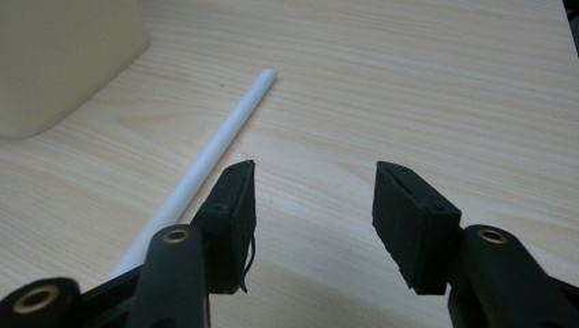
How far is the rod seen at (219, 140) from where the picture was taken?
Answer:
183mm.
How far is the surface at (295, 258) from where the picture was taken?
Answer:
145mm.
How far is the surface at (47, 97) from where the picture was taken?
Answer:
195mm.
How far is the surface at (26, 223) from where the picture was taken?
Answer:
162mm.
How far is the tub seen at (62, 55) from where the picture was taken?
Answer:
194mm.
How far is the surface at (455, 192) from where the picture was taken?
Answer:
164mm.
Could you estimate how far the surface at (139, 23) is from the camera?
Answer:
244mm.
